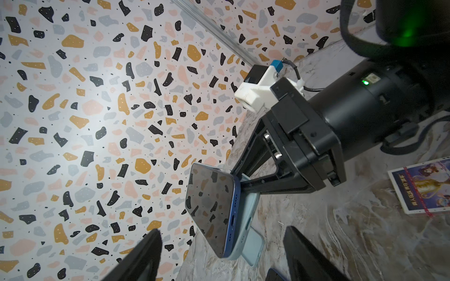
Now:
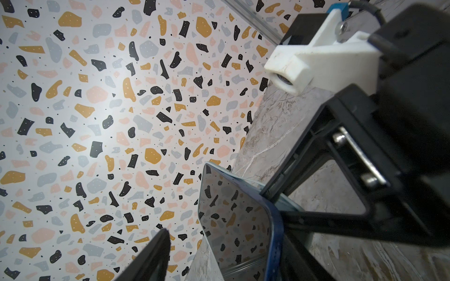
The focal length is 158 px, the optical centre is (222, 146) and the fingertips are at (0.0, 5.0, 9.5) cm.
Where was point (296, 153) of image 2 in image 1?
[248, 146]
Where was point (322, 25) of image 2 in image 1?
[265, 73]
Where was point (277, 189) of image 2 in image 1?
[239, 169]
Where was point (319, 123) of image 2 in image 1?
[259, 128]
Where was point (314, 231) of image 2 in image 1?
[257, 191]
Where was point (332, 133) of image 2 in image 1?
[263, 133]
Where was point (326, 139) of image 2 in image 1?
[262, 137]
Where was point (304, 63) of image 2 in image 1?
[256, 94]
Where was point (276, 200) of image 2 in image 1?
[240, 178]
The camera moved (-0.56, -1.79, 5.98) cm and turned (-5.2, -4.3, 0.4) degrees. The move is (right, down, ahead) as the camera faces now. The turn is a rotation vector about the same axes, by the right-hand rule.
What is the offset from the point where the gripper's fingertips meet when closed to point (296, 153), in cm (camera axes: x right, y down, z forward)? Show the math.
Same point in image 1: (248, 146)
Lens distortion: small
Corrected for the turn = (248, 146) rotated by (5.2, 4.3, -0.4) degrees = (260, 131)
Shift in x = 260 - 296 = -36 px
Pixels from centre = 260 - 222 = 38 px
Depth = (focal length * move right - pixels from centre * move ahead) / shift = (158 * (-0.56) - 38 * 5.98) / (-36) = (-88.48 - 227.24) / (-36) = -315.72 / (-36) = 8.8 cm
Right of the camera = (x - centre x) * depth / focal length = (296 - 222) * 8.8 / 158 = 4.1 cm
Down from the camera = (y - centre y) * depth / focal length = (153 - 146) * 8.8 / 158 = 0.4 cm
Offset = (right, down, depth) - fingertips = (4.1, 0.4, 8.8) - (0.0, 5.0, 9.5) = (4.1, -4.6, -0.7) cm
Would closing now pinch that exact spot? no
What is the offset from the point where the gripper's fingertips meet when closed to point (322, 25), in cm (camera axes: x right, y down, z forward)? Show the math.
Same point in image 1: (265, 73)
Lens distortion: small
Corrected for the turn = (265, 73) rotated by (5.2, 4.3, -0.4) degrees = (280, 52)
Shift in x = 280 - 322 = -42 px
Pixels from centre = 280 - 222 = 58 px
Depth = (focal length * move right - pixels from centre * move ahead) / shift = (158 * (-0.56) - 58 * 5.98) / (-42) = (-88.48 - 346.84) / (-42) = -435.32 / (-42) = 10.4 cm
Right of the camera ≈ 6.6 cm
Down from the camera ≈ -7.5 cm
Offset = (right, down, depth) - fingertips = (6.6, -7.5, 10.4) - (0.0, 5.0, 9.5) = (6.6, -12.5, 0.9) cm
Would closing now pinch that exact spot? no
